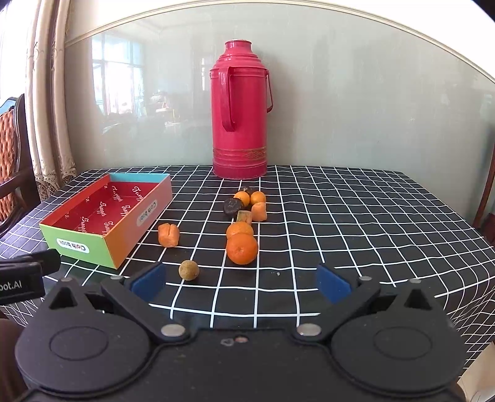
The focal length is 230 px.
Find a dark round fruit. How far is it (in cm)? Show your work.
Position in the image: (232, 205)
Opposite edges: (223, 207), (243, 207)
Span in the image = 243 - 223 = 20 px
Physical span ≈ 3.5 cm
Depth = focal length * physical span / span in the image = 230 * 3.5 / 20 = 40.2 cm
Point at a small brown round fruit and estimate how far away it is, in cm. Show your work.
Position in the image: (188, 268)
Opposite edges: (178, 270), (199, 270)
Span in the image = 199 - 178 = 21 px
Physical span ≈ 2.5 cm
Depth = focal length * physical span / span in the image = 230 * 2.5 / 21 = 27.4 cm
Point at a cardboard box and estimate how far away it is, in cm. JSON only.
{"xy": [96, 226], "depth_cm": 36.4}
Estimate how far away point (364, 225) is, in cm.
37.1
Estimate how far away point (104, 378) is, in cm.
3.3
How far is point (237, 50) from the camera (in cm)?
44.9
